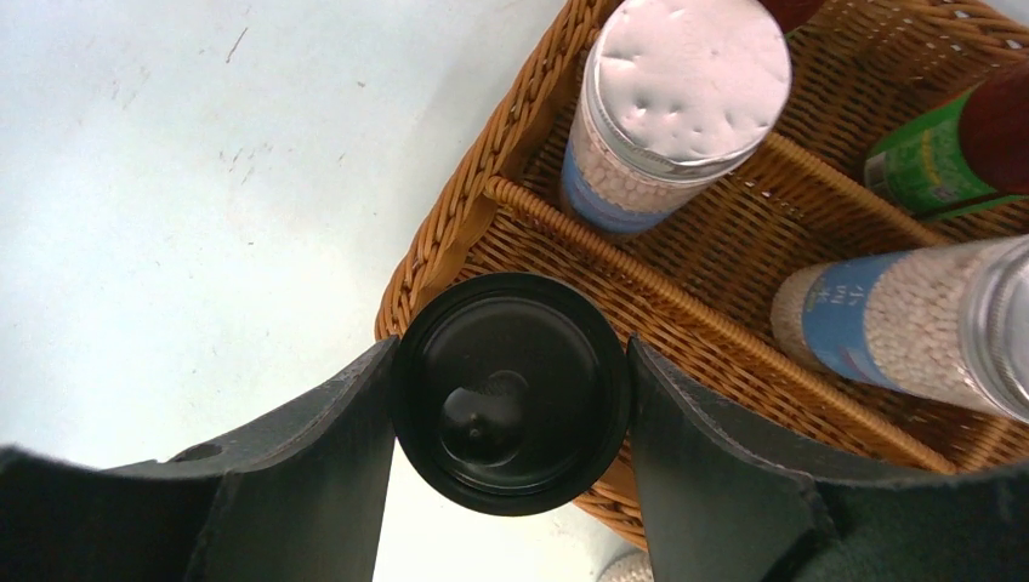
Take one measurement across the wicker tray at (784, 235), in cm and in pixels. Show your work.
Physical size: about 30.2 cm
Edge pixels: (416, 236), (995, 236)
Size in the image = 995 - 416 = 579 px
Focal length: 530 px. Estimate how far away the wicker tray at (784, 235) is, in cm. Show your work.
Depth = focal length * physical size / size in the image = 530 * 30.2 / 579 = 27.6 cm
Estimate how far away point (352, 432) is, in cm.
9.6
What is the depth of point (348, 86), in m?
0.317
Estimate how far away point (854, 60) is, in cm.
29.1
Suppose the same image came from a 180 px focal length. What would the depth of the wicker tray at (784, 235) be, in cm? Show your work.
Depth = focal length * physical size / size in the image = 180 * 30.2 / 579 = 9.4 cm
